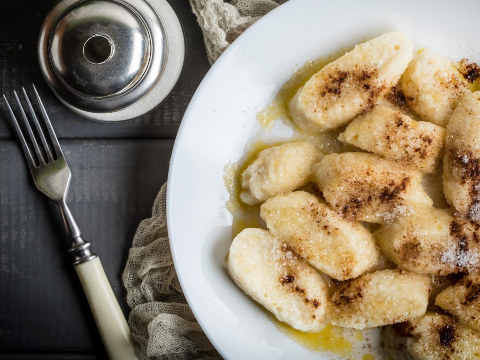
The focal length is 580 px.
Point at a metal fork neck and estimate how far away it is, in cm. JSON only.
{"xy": [75, 237], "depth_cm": 33.3}
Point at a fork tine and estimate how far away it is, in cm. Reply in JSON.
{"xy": [29, 130], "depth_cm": 33.6}
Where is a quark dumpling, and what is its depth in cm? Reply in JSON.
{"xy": [351, 83], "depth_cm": 31.6}
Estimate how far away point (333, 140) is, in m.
0.334
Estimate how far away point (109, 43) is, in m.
0.318
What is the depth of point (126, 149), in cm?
34.4
